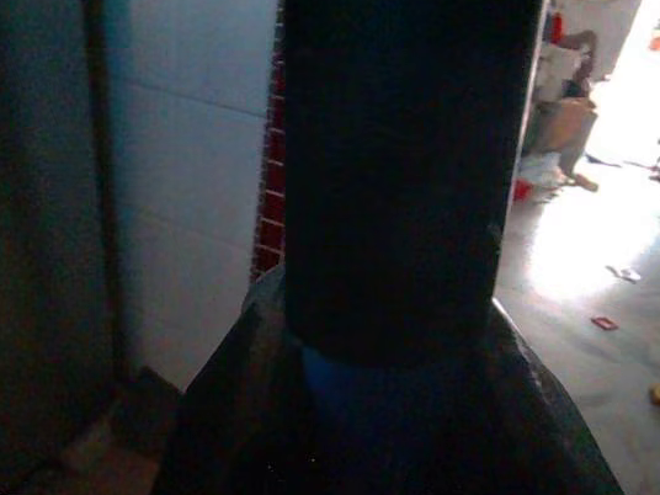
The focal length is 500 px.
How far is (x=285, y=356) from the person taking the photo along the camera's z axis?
0.06 meters

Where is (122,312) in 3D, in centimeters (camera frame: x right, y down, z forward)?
(-39.6, 12.4, 94.6)

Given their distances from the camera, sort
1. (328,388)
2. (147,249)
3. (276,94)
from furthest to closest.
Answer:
1. (147,249)
2. (276,94)
3. (328,388)

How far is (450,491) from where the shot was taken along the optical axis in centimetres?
6.7

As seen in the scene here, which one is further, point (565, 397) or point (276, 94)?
point (276, 94)

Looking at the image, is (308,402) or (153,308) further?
(153,308)

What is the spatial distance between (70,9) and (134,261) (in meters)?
0.42

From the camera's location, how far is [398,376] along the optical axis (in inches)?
2.36

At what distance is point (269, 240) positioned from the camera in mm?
774

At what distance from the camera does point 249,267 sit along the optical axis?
81.4 cm

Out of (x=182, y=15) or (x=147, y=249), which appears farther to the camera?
(x=147, y=249)

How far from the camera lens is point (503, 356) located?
2.46 inches

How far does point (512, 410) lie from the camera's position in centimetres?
5.8

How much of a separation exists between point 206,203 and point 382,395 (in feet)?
2.56

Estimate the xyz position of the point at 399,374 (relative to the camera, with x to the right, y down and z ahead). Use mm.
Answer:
(8, 15, 60)

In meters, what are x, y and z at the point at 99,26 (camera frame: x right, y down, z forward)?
(-0.359, -0.343, 0.778)

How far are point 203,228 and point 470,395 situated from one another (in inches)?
31.51

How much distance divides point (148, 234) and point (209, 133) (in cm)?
24.0

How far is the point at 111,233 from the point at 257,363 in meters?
0.90

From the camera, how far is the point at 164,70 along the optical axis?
760 mm

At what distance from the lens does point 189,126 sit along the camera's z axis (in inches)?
30.46

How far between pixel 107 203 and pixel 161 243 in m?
0.11

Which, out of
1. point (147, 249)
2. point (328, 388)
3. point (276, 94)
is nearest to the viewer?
point (328, 388)
